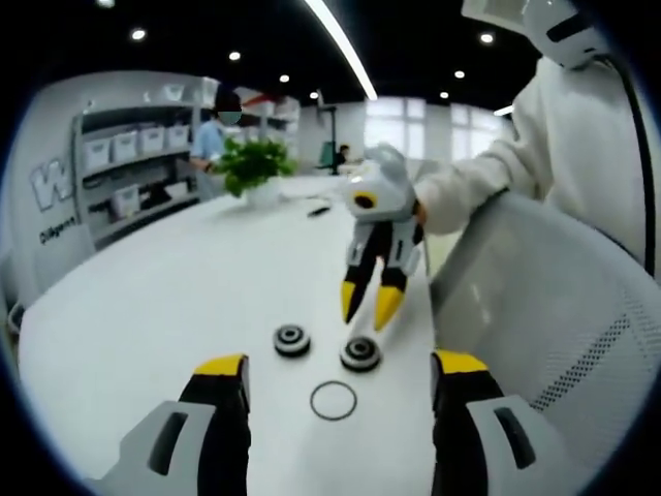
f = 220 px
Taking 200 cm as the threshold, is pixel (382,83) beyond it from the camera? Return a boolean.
True
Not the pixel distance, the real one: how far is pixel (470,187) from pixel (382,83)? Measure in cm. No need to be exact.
478 cm.
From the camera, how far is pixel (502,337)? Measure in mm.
179 mm.
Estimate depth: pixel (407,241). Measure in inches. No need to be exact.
9 in.
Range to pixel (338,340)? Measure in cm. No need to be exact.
25 cm.
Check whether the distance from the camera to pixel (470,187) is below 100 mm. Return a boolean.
False
